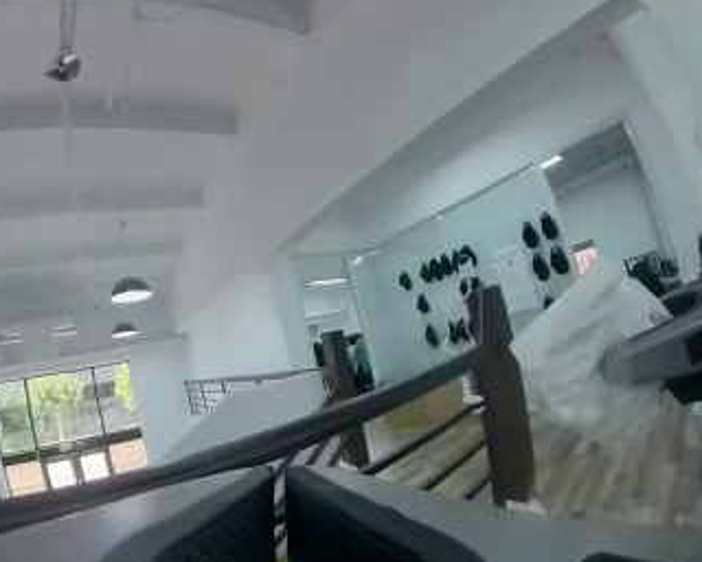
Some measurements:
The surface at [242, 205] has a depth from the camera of three hundred forty-four centimetres.
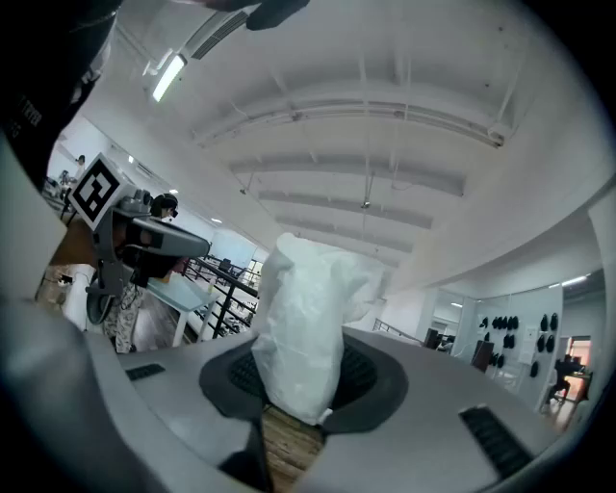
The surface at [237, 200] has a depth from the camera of five hundred sixteen centimetres.
